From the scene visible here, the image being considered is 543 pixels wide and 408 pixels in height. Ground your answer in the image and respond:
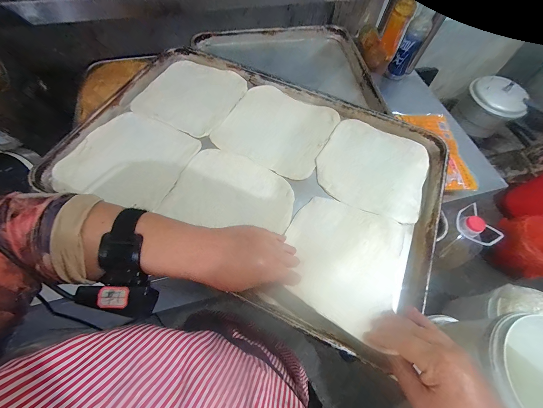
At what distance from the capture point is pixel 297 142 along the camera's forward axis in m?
0.44

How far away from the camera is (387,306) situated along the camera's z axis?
1.041 feet

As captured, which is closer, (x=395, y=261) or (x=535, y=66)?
(x=395, y=261)

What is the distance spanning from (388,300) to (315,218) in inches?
5.94

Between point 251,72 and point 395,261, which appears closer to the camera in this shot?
point 395,261

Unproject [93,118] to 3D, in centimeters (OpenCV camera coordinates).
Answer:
(-31.9, -15.3, 42.6)

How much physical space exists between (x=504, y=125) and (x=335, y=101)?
142.2cm

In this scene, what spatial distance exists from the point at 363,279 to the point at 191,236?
24.4 cm

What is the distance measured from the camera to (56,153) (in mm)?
384

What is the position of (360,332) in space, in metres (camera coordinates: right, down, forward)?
(0.109, 0.157, 0.291)

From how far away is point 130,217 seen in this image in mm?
249

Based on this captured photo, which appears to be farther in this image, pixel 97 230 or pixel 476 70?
pixel 476 70

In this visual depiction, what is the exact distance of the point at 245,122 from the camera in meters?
0.46

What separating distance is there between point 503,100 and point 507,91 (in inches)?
1.79

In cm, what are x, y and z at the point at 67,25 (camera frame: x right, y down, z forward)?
(-47.0, -41.0, 54.6)

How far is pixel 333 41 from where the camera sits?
646mm

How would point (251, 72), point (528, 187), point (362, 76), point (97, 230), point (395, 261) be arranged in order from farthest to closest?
point (528, 187) → point (362, 76) → point (251, 72) → point (395, 261) → point (97, 230)

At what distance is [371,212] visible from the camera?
1.258 ft

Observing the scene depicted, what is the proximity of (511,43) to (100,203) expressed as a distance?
2.04 metres

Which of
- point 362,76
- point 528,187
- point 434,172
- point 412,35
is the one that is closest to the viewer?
point 434,172

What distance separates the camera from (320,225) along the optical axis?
14.66 inches

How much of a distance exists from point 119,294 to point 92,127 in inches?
13.49

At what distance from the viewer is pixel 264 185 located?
1.297 ft
